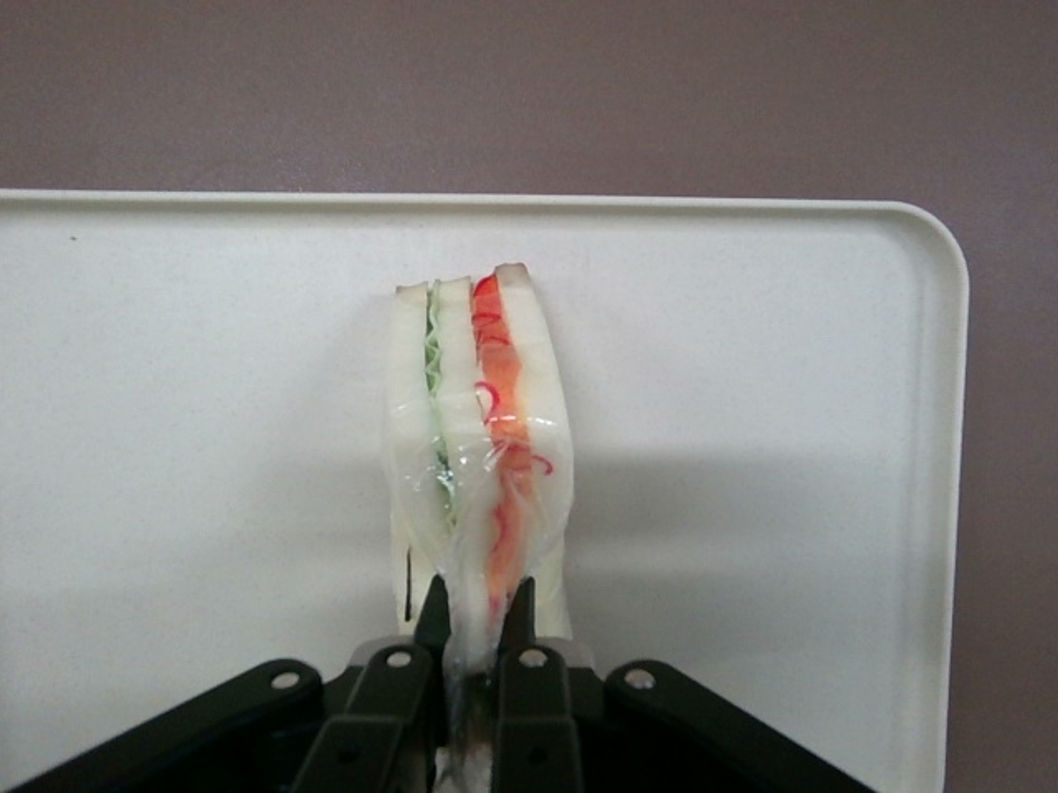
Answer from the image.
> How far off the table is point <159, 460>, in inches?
About 0.0 inches.
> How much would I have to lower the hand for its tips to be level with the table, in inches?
About 3.1 inches.
